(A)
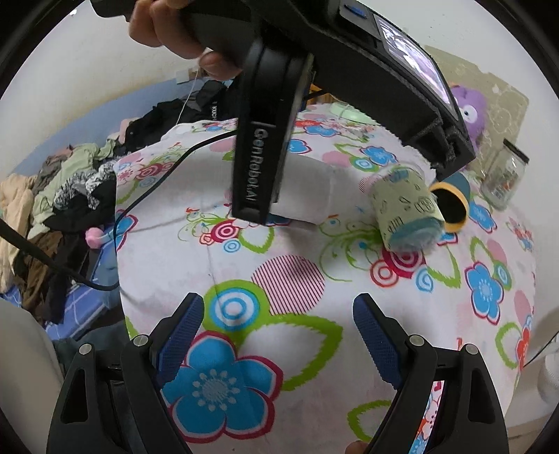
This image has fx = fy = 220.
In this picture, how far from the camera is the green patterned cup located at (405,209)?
Approximately 16.1 cm.
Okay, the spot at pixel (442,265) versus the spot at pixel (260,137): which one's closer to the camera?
The spot at pixel (260,137), I think.
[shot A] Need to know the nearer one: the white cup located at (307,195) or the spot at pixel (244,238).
It's the white cup located at (307,195).
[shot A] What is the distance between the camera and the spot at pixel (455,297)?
Its depth is about 15.9 cm.
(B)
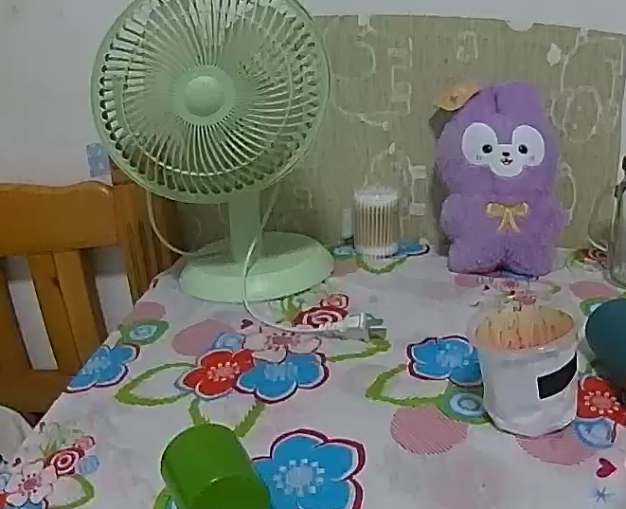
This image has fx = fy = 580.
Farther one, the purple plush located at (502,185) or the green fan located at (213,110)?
The purple plush is deeper.
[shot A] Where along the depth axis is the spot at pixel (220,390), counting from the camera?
The camera is 11.8 cm from the spot at pixel (220,390).
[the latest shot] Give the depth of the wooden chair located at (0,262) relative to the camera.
Roughly 80.2 cm from the viewpoint.
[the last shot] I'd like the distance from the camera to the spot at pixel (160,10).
Somewhere near 47.5 cm.
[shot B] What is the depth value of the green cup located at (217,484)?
Depth: 28.0 cm.
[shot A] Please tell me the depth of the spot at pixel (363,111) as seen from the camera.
Depth: 6.8 cm.
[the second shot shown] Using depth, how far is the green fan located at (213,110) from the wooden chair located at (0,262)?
Around 51.5 cm.
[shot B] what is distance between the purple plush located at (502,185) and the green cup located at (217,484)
Roughly 44.8 cm in a straight line.
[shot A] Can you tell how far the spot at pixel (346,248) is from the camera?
20.2 cm from the camera.
